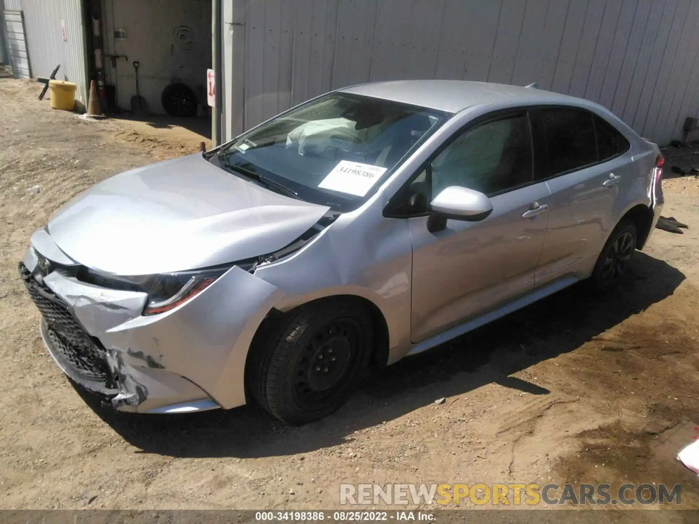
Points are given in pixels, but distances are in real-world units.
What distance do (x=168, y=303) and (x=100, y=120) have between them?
9054 mm

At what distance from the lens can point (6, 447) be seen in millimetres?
2707

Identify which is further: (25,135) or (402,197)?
(25,135)

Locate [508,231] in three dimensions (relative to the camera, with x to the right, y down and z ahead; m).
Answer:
(0.97, -0.19, 3.49)

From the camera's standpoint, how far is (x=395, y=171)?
10.1 feet

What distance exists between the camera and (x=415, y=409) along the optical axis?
321 cm

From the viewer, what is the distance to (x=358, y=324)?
2.96 meters

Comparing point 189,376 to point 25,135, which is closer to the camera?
point 189,376

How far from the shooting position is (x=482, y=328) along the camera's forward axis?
4.19 m

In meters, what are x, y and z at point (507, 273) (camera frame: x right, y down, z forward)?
(1.01, 0.07, 3.63)

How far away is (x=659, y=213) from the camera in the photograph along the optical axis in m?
4.95

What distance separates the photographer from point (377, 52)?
733 centimetres

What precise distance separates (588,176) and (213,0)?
4654 millimetres

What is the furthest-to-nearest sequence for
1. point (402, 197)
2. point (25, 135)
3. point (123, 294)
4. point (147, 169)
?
point (25, 135) > point (147, 169) > point (402, 197) > point (123, 294)

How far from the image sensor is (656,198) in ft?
15.6

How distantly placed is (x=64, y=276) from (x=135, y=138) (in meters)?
6.97

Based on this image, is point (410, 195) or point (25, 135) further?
point (25, 135)

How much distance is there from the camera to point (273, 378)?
2.71 metres

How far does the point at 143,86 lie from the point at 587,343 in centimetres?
1026

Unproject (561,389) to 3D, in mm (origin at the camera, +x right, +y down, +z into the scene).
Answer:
(1313, 792, 3529)

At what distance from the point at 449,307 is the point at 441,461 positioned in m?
0.91

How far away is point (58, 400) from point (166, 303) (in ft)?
3.64

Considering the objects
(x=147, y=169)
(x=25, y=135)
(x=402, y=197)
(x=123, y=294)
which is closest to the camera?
(x=123, y=294)
